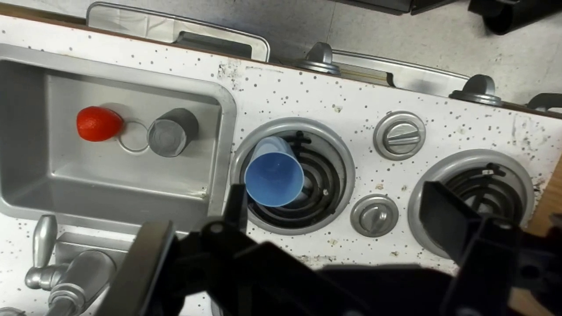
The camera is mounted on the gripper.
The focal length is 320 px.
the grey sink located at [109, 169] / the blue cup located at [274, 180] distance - 10.3 inches
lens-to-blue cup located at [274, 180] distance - 10.2 inches
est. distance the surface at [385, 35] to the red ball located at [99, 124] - 28.3 inches
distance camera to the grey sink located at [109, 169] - 16.2 inches
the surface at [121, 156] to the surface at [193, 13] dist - 21.0 inches
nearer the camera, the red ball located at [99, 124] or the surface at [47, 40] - the surface at [47, 40]
